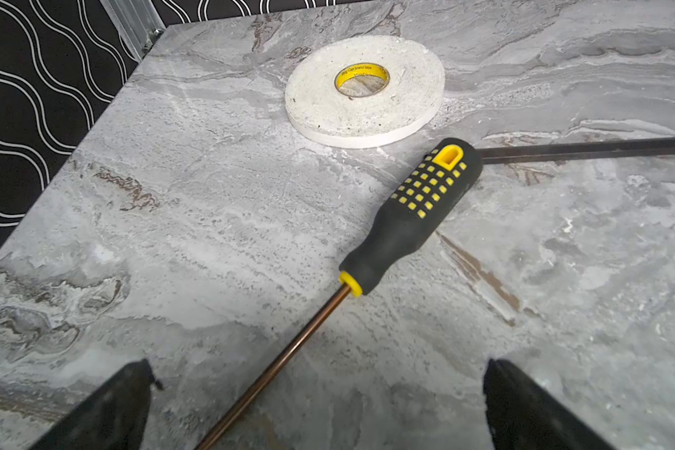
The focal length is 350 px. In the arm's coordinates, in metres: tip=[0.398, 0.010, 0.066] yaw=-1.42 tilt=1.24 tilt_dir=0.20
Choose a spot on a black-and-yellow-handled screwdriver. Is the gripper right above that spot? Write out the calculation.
Black-and-yellow-handled screwdriver: at (437, 184)
Going straight down, the gripper lands at: (341, 436)
Gap right in the image ≈ 0.056 m
Gap up in the image ≈ 0.089 m
Image right, in the arm's axes = (cos(yaw), sin(yaw)) = (cos(-1.42), sin(-1.42)) = (0.150, -0.989)
Image up, in the arm's axes = (-sin(yaw), cos(yaw)) = (0.989, 0.150)
Move = gap right × image right + gap up × image up = 0.056 × (0.150, -0.989) + 0.089 × (0.989, 0.150) = (0.096, -0.042) m
Target = tip + move = (0.398, 0.010) + (0.096, -0.042) = (0.494, -0.032) m
Length of the move = √(0.096² + (-0.042)²) = 0.105 m
Lined up (within 0.02 m)? 0.105 ≥ 0.02, so no
